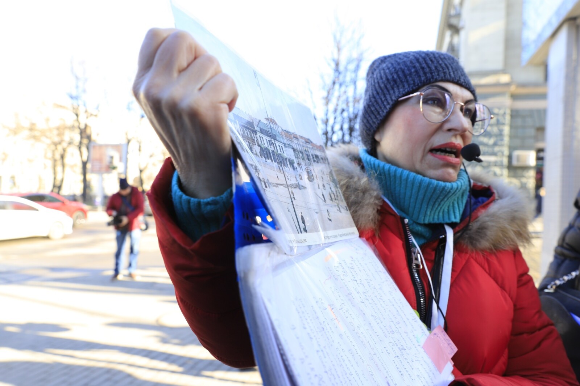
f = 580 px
Q1. length the laminated photograph at 280,152 please
Answer in centimetres. Leave out the unit.
A1. 28.6

Q2. How long would the eyeglasses at 445,107 be if I held it up to a ruler in centimetres? Leave out the unit.
A2. 14.1

